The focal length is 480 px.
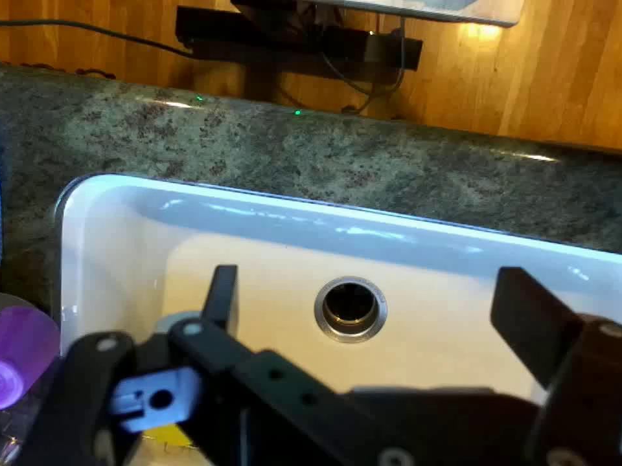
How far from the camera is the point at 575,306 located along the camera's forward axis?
0.706 m

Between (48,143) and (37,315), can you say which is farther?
(37,315)

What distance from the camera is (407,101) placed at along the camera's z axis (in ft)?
4.473

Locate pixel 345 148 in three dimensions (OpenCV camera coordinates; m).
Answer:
(0.033, -0.081, 0.462)

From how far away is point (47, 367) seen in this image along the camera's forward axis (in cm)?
53.6

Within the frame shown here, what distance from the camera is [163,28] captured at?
52.26 inches

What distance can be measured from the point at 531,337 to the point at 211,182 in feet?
1.261

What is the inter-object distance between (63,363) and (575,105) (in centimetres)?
151.1

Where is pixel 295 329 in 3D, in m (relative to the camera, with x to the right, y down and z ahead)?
(-0.026, 0.157, 0.767)

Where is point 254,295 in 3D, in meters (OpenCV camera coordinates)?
(-0.091, 0.100, 0.752)

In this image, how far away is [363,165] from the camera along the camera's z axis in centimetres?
46.5

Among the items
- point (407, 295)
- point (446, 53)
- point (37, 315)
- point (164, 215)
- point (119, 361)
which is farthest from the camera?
point (446, 53)

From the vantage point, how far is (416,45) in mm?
1262

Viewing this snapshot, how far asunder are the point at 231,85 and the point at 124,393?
1.344 m

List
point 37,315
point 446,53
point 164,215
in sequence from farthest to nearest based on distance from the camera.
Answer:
1. point 446,53
2. point 164,215
3. point 37,315

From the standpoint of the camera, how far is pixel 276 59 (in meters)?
1.257

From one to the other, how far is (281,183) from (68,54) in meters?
1.217

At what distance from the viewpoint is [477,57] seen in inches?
52.19

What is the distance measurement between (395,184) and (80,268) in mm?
366

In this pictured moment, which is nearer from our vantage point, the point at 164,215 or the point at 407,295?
the point at 164,215

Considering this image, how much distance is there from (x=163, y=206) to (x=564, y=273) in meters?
0.574

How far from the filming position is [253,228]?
2.356 feet
